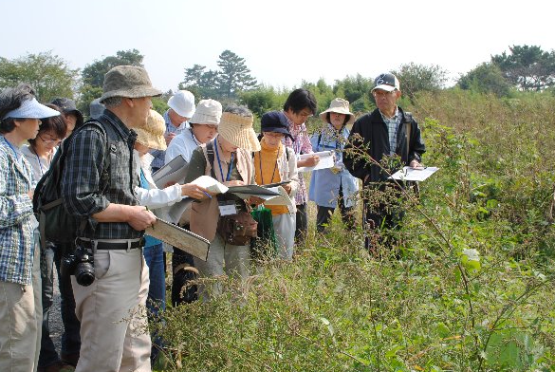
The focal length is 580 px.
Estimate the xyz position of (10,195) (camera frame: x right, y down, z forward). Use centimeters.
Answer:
(-146, 5, 310)

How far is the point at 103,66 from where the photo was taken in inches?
2385

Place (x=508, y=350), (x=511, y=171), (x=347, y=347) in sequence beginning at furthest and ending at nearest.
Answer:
(x=511, y=171), (x=347, y=347), (x=508, y=350)

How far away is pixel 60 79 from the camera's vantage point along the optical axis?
47.2m

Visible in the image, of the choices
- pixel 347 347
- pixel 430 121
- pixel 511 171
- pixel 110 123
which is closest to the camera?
pixel 347 347

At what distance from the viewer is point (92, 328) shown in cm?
286

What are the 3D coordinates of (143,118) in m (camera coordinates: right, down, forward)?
(-0.71, -0.36, 3.01)

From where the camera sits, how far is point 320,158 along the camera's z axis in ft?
18.8

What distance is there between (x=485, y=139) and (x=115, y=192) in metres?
7.13

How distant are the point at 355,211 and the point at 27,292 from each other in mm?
2527

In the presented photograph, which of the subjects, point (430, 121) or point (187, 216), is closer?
point (187, 216)

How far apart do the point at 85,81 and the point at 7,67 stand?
9.31m

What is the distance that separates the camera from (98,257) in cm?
281

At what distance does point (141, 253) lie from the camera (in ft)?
9.95

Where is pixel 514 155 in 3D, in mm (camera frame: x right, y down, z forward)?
(2927, -384, 7318)

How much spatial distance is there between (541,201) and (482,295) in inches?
162

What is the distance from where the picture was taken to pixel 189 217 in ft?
13.3

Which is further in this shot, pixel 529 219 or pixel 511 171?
pixel 511 171

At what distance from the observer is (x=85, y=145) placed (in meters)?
2.68

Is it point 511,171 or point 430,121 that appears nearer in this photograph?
point 430,121

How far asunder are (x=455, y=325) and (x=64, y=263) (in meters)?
1.81

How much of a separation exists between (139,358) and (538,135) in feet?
22.8

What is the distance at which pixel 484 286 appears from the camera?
7.71 ft
